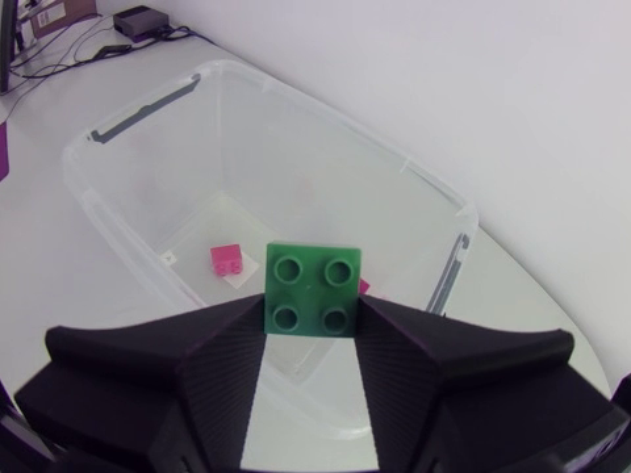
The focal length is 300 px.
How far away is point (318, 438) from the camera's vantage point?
0.252 meters

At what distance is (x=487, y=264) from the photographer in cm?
40.1

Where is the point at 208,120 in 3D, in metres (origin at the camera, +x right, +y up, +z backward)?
(-0.114, 0.122, -0.285)

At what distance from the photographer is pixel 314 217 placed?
31.9 cm

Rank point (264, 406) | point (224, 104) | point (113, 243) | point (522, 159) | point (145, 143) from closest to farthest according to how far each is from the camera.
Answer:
point (113, 243) → point (145, 143) → point (264, 406) → point (224, 104) → point (522, 159)

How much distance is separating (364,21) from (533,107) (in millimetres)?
275

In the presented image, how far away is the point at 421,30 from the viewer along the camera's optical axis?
0.321 meters

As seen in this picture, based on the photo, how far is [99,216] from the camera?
0.147m

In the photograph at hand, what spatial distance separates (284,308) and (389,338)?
42 mm

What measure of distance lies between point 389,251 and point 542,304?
12.92 inches

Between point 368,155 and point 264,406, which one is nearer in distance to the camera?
point 368,155

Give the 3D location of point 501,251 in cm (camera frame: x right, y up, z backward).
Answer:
(30.2, -2.8, -42.0)

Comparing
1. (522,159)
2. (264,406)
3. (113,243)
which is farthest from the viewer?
(522,159)

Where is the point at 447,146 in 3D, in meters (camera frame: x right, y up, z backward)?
(0.204, 0.136, -0.413)

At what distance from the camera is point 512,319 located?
1.172 feet

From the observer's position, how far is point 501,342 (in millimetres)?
46

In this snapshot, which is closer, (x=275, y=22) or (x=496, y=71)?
(x=496, y=71)

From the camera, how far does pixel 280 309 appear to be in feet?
0.317

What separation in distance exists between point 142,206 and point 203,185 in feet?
0.282

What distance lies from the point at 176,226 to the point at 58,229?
192mm

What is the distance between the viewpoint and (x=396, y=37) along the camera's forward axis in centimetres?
35.2

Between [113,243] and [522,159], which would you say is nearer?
[113,243]

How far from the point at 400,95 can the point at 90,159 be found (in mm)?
420
